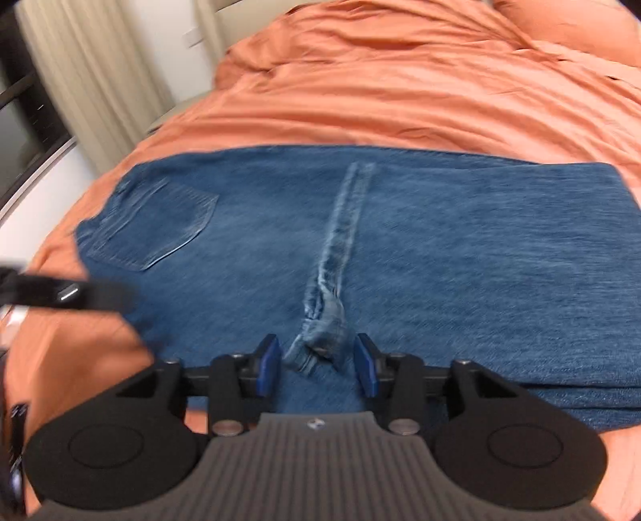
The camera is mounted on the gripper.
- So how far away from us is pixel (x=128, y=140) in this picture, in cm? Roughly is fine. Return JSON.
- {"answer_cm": 117}
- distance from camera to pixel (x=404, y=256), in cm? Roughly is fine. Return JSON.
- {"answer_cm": 21}
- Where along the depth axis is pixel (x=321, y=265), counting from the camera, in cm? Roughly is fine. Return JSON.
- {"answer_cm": 21}
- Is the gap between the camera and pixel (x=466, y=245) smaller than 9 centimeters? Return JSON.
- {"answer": false}
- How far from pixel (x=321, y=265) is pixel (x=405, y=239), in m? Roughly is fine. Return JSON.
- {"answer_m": 0.07}
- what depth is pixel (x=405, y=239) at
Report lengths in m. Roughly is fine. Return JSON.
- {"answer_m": 0.22}
